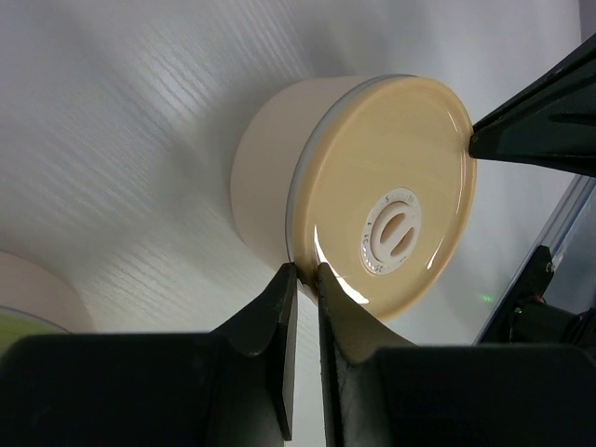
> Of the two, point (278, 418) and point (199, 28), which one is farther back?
point (199, 28)
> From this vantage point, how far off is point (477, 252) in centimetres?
37.3
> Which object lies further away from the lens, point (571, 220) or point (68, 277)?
point (571, 220)
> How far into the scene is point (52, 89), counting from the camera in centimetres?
13.5
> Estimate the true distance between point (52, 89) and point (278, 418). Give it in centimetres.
13.9
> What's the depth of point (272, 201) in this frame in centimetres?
14.5
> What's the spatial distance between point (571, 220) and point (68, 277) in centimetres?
60.6
